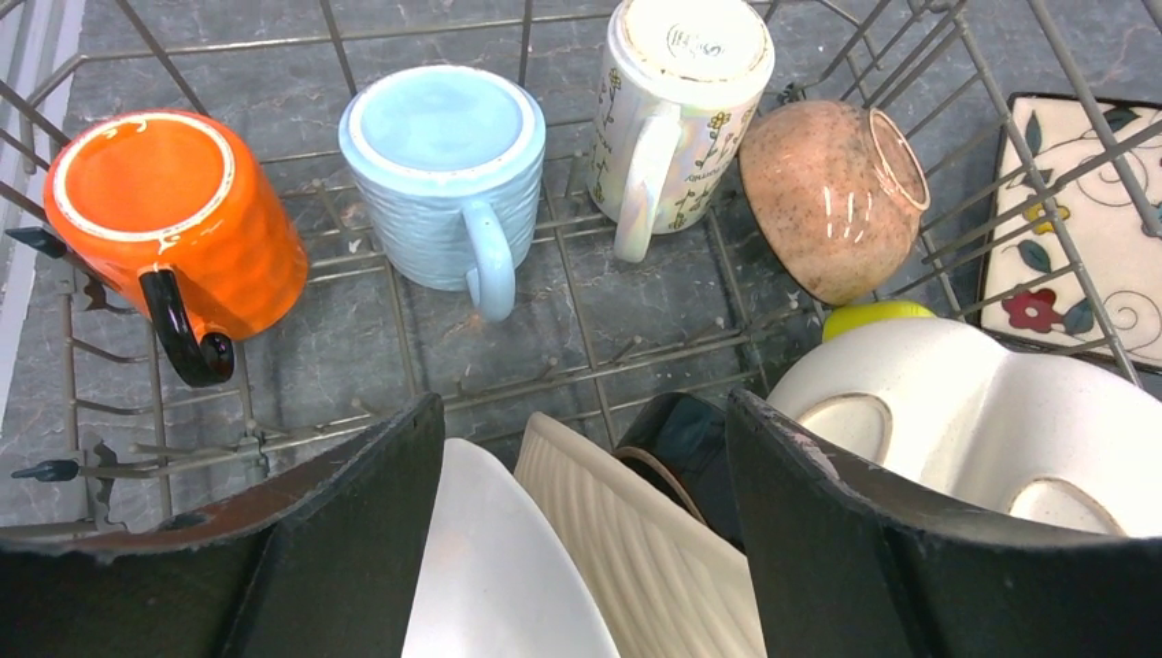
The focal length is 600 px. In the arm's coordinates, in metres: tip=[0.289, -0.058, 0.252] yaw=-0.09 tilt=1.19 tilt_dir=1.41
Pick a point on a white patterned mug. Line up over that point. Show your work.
White patterned mug: at (688, 61)
Spot straight below the gripper: (546, 445)
Offset right in the image ~ 0.067 m
Offset up in the image ~ 0.185 m
Image right, in the arm's axes = (cos(yaw), sin(yaw)) = (cos(-0.09), sin(-0.09)) = (0.996, -0.090)
Image up, in the arm's axes = (-sin(yaw), cos(yaw)) = (0.090, 0.996)
Move = offset right * image right + offset up * image up = 0.067 * (0.996, -0.090) + 0.185 * (0.090, 0.996) = (0.083, 0.178) m
Target = tip + move = (0.289, -0.058) + (0.083, 0.178) = (0.372, 0.120) m
Length of the move = sqrt(0.083**2 + 0.178**2) = 0.196 m
Lined up to begin with (within 0.02 m)? 0.196 >= 0.02, so no
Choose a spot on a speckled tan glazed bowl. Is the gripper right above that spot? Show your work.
Speckled tan glazed bowl: at (833, 174)
Spot straight below the gripper: (546, 445)
Offset right in the image ~ 0.154 m
Offset up in the image ~ 0.146 m
Image right, in the arm's axes = (cos(yaw), sin(yaw)) = (cos(-0.09), sin(-0.09)) = (0.996, -0.090)
Image up, in the arm's axes = (-sin(yaw), cos(yaw)) = (0.090, 0.996)
Move = offset right * image right + offset up * image up = 0.154 * (0.996, -0.090) + 0.146 * (0.090, 0.996) = (0.167, 0.132) m
Target = tip + move = (0.289, -0.058) + (0.167, 0.132) = (0.456, 0.074) m
Length of the move = sqrt(0.167**2 + 0.132**2) = 0.213 m
Lined up (within 0.02 m)? 0.213 >= 0.02, so no
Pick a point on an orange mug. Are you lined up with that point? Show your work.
Orange mug: at (163, 209)
Spot straight below the gripper: (546, 445)
Offset right in the image ~ -0.165 m
Offset up in the image ~ 0.102 m
Image right, in the arm's axes = (cos(yaw), sin(yaw)) = (cos(-0.09), sin(-0.09)) = (0.996, -0.090)
Image up, in the arm's axes = (-sin(yaw), cos(yaw)) = (0.090, 0.996)
Move = offset right * image right + offset up * image up = -0.165 * (0.996, -0.090) + 0.102 * (0.090, 0.996) = (-0.155, 0.116) m
Target = tip + move = (0.289, -0.058) + (-0.155, 0.116) = (0.134, 0.058) m
Length of the move = sqrt((-0.155)**2 + 0.116**2) = 0.194 m
Lined up (within 0.02 m)? 0.194 >= 0.02, so no
